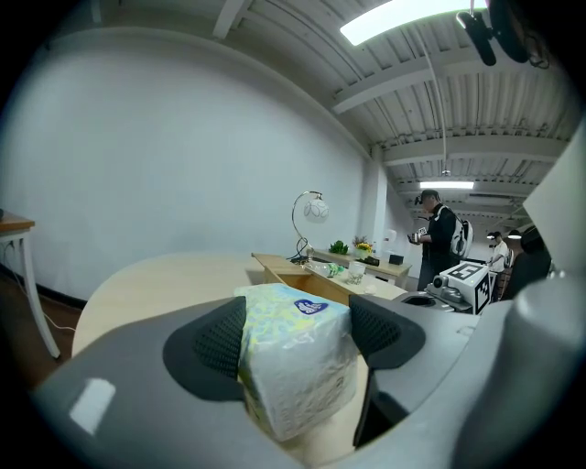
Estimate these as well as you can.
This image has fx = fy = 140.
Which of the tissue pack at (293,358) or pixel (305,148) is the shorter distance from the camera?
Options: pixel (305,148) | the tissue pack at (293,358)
the tissue pack at (293,358)
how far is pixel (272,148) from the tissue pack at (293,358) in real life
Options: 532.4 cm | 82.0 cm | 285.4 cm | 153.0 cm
153.0 cm
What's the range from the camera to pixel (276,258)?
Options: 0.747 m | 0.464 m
0.464 m
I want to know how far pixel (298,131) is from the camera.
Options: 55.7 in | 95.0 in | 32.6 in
55.7 in
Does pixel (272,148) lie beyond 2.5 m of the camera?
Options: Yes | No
No
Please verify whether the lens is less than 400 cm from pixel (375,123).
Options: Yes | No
Yes
